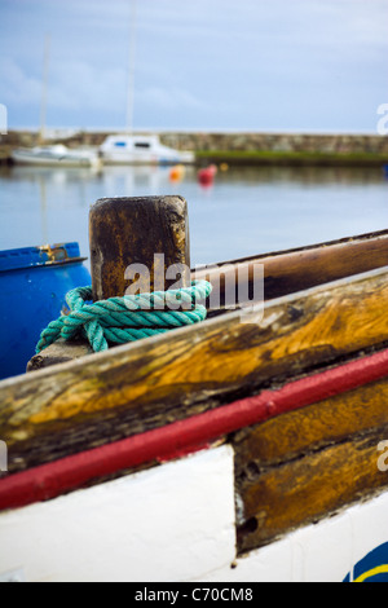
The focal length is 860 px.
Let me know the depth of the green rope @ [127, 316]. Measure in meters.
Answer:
approximately 1.236 m
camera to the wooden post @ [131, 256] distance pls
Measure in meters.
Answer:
approximately 1.283 m
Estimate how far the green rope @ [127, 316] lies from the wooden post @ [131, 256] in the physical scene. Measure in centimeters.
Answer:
approximately 10.0 cm
